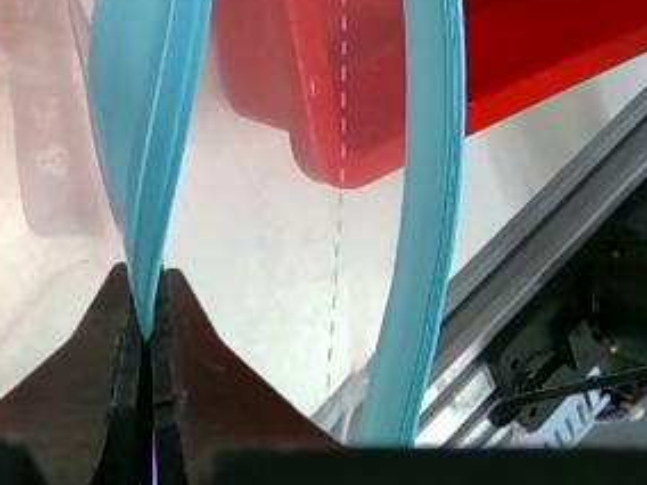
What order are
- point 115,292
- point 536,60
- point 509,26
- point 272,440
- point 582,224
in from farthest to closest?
1. point 582,224
2. point 509,26
3. point 536,60
4. point 115,292
5. point 272,440

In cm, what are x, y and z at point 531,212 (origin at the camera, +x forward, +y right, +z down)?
(52.6, 11.4, -1.8)

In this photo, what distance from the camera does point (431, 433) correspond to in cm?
50.6

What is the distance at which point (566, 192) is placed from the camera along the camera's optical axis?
0.540 m

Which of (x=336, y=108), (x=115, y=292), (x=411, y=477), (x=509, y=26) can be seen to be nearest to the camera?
(x=411, y=477)

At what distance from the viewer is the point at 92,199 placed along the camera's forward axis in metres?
0.340

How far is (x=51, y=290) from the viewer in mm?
340

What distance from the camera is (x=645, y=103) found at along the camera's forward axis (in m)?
0.575

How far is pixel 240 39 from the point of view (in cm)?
34.1

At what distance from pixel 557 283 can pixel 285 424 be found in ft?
1.542

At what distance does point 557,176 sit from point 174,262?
0.833ft

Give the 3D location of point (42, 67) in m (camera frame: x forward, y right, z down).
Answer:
(0.314, -0.103, -0.065)

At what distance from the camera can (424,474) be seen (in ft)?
0.113

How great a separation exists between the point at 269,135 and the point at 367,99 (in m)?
0.068

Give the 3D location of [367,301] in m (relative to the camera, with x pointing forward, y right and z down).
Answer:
(0.454, 0.020, 0.029)

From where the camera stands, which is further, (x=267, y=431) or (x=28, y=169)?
(x=28, y=169)

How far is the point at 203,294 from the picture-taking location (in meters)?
0.387

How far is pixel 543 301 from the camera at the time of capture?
1.741 feet

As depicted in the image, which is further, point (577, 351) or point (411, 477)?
point (577, 351)

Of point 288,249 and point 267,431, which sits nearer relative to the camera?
point 267,431

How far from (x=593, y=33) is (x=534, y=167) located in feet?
0.379

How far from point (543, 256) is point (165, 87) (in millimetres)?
438

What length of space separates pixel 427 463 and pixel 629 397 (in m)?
0.624
